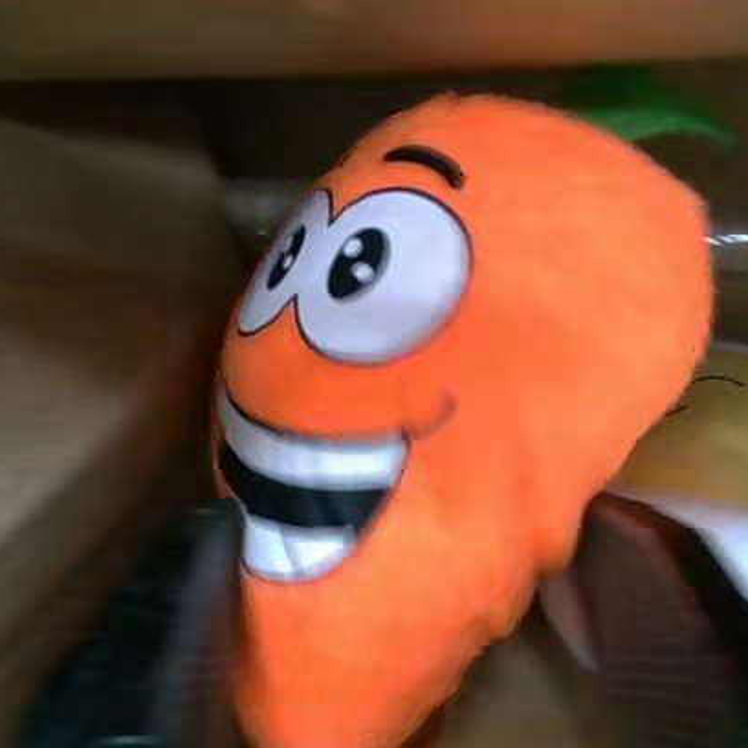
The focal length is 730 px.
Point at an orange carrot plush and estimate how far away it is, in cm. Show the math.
Pixel: (475, 312)
Edge pixels: (237, 671), (602, 130)
Apparent size = sqrt((602 - 237)^2 + (671 - 130)^2) = 653 px
Physical size: about 8.9 cm
Distance = focal length * physical size / apparent size = 730 * 8.9 / 653 = 9.9 cm
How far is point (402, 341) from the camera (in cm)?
9.4
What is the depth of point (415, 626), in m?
0.09
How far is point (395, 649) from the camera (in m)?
0.09
